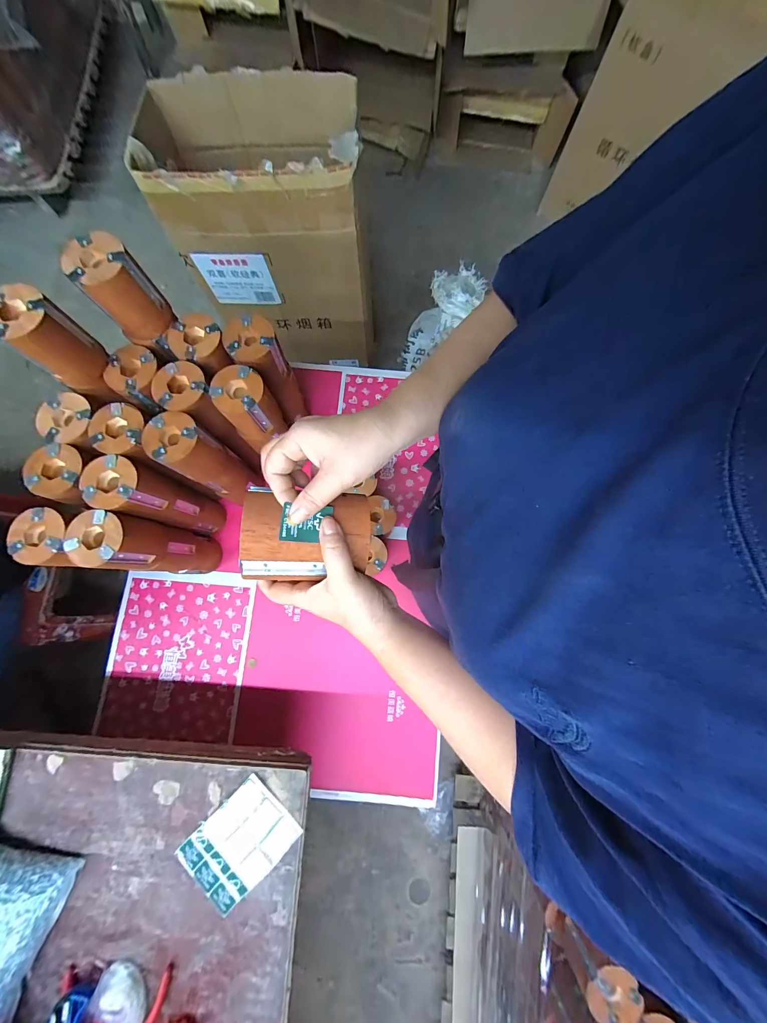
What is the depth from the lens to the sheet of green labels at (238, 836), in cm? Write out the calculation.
Edges: (198, 885), (281, 803)
Real size parallel to the image plane ≈ 15.6 cm
Apparent size = √((281 - 198)² + (885 - 803)²) = 117 px
Focal length ≈ 340 px
Distance = focal length · real size / apparent size = 340 · 15.6 / 117 = 45.3 cm
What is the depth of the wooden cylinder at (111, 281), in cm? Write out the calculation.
Edges: (72, 239), (166, 331)
Real size parallel to the image plane ≈ 18.4 cm
Apparent size = √((166 - 72)² + (331 - 239)²) = 132 px
Distance = focal length · real size / apparent size = 340 · 18.4 / 132 = 47.4 cm
